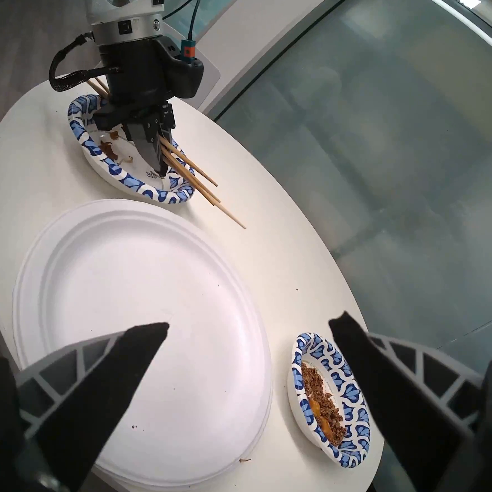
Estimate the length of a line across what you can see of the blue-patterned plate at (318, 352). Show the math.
Real size ≈ 17.2 cm
Edges: (296, 338), (356, 466)
Size in pixels = sqrt((356 - 296)^2 + (466 - 338)^2) = 141 px
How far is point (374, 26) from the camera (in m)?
0.931
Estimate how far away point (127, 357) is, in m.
0.086
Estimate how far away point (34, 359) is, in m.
0.139
